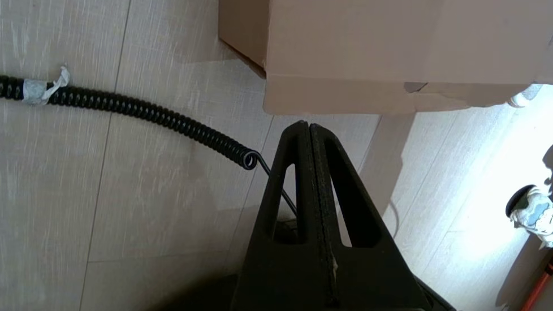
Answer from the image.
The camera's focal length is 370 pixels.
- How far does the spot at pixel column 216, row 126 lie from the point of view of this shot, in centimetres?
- 49.3 cm.
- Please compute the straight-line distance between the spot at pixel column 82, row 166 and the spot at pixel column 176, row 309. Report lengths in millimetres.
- 289 mm.
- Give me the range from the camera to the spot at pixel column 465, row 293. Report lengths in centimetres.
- 115.0 cm.
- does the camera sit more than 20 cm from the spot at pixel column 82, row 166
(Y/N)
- Y.
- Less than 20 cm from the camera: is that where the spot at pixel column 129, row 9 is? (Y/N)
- N.
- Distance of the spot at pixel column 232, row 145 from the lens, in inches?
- 16.3 in.
